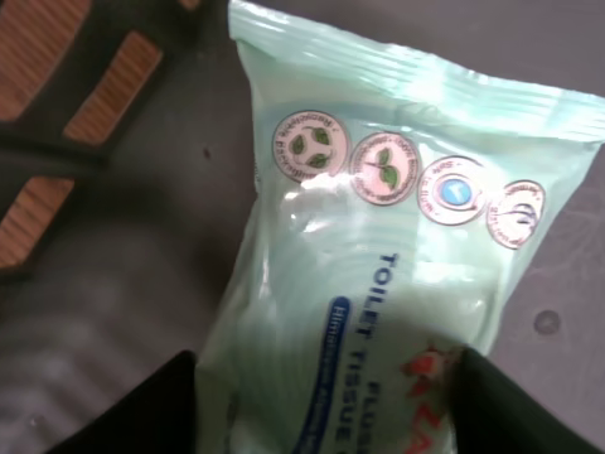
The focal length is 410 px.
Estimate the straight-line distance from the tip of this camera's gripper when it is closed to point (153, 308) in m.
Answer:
0.05

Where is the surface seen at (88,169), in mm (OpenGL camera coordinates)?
(-55, 15, -107)

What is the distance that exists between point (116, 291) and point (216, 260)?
0.100 ft

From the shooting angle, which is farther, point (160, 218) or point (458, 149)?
point (160, 218)

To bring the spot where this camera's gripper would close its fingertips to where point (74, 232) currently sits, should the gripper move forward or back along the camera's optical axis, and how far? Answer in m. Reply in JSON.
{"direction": "forward", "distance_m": 0.018}

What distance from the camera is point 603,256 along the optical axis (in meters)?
0.10

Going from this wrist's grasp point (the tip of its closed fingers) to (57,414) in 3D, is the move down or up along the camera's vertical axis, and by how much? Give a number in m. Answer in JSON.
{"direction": "down", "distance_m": 0.023}

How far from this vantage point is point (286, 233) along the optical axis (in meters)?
0.08

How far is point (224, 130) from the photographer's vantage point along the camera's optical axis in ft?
0.37

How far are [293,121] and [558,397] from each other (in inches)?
4.05

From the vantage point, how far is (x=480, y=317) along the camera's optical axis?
0.273 ft

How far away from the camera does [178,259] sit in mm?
117

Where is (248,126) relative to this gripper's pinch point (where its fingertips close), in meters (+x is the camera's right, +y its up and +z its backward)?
(-0.017, 0.061, -0.017)

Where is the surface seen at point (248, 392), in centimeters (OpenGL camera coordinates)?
(-1.0, -3.3, -8.0)

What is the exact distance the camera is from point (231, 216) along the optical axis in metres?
0.12

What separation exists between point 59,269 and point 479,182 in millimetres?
111

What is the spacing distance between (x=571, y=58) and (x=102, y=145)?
0.12m

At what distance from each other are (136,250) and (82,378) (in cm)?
4.4

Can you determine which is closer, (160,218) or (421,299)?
(421,299)

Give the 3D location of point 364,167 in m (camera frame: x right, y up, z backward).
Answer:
(0.012, 0.012, -0.079)

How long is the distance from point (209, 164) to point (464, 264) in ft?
0.23

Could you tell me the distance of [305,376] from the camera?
0.08 meters

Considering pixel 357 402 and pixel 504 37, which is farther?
pixel 504 37

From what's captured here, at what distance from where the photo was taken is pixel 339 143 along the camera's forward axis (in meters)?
0.08

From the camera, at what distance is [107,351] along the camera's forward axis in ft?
0.40
